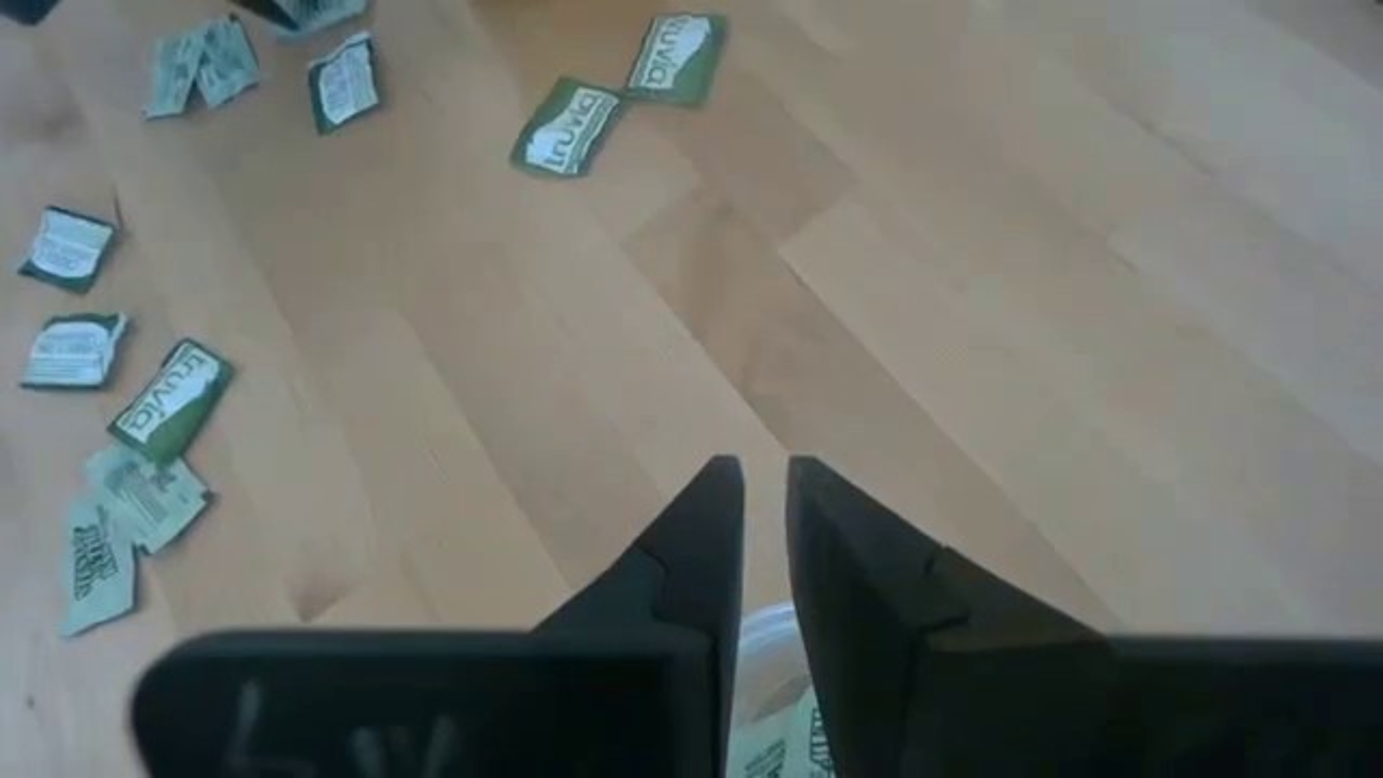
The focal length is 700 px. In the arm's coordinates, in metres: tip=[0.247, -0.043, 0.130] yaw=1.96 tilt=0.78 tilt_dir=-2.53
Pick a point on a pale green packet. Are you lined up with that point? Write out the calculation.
Pale green packet: at (160, 420)
Where the gripper would land if lowered vertically: (805, 600)
Error right in the picture ~ -0.275 m
Error up in the picture ~ 0.078 m
Picture right, in the arm's axes = (cos(yaw), sin(yaw)) = (cos(1.96), sin(1.96)) = (-0.379, 0.925)
Picture up, in the arm's axes = (-sin(yaw), cos(yaw)) = (-0.925, -0.379)
Move = error right * picture right + error up * picture up = -0.275 * (-0.379, 0.925) + 0.078 * (-0.925, -0.379) = (0.032, -0.284) m
Target = tip + move = (0.247, -0.043) + (0.032, -0.284) = (0.279, -0.327) m
Length of the move = sqrt(0.032**2 + (-0.284)**2) = 0.286 m
Lined up (within 0.02 m)? 0.286 >= 0.02, so no
